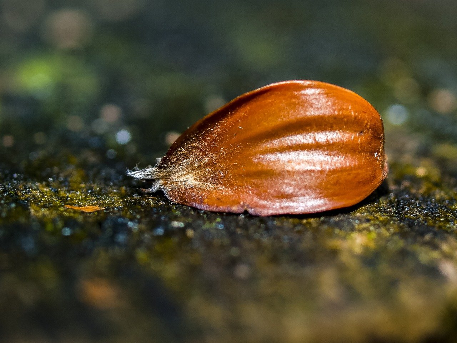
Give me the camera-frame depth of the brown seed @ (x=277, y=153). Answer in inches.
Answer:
The brown seed @ (x=277, y=153) has a depth from the camera of 1.4 in.
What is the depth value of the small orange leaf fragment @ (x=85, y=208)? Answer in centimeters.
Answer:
The camera is separated from the small orange leaf fragment @ (x=85, y=208) by 3.5 cm.
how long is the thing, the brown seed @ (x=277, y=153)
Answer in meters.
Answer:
The longest measurement of the brown seed @ (x=277, y=153) is around 0.016 m.
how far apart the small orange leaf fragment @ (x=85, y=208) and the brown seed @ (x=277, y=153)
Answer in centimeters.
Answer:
The distance from the small orange leaf fragment @ (x=85, y=208) to the brown seed @ (x=277, y=153) is 1.3 cm.
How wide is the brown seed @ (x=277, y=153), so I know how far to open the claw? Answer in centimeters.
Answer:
Side to side, the width of the brown seed @ (x=277, y=153) is about 0.8 cm.
